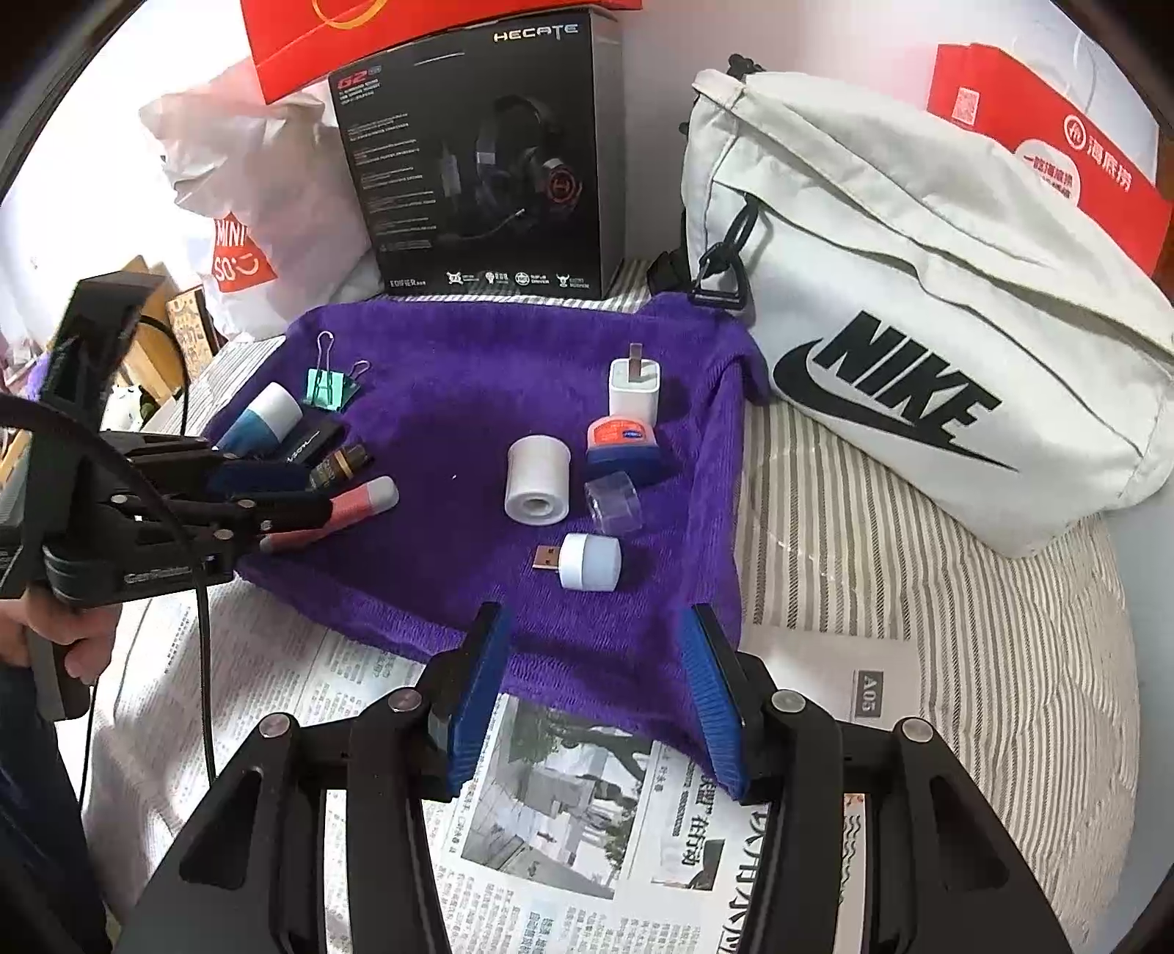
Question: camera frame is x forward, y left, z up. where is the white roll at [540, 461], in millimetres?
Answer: (198, 25, 17)

